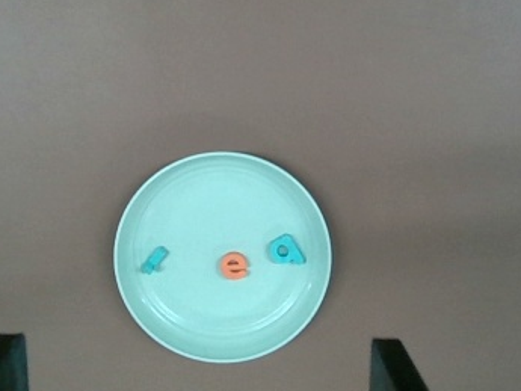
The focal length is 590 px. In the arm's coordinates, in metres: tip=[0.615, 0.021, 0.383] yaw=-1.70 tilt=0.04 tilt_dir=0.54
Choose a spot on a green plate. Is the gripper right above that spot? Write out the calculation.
Green plate: at (225, 325)
Where the gripper would land: (238, 169)
Error right in the image ~ -0.014 m
Error up in the image ~ -0.151 m
Image right, in the arm's axes = (cos(yaw), sin(yaw)) = (cos(-1.70), sin(-1.70)) = (-0.129, -0.992)
Image up, in the arm's axes = (-sin(yaw), cos(yaw)) = (0.992, -0.129)
Move = error right * image right + error up * image up = -0.014 * (-0.129, -0.992) + (-0.151) * (0.992, -0.129) = (-0.148, 0.033) m
Target = tip + move = (0.615, 0.021) + (-0.148, 0.033) = (0.467, 0.054) m
Length of the move = sqrt((-0.148)**2 + 0.033**2) = 0.152 m
Lined up (within 0.02 m)? 0.152 >= 0.02, so no
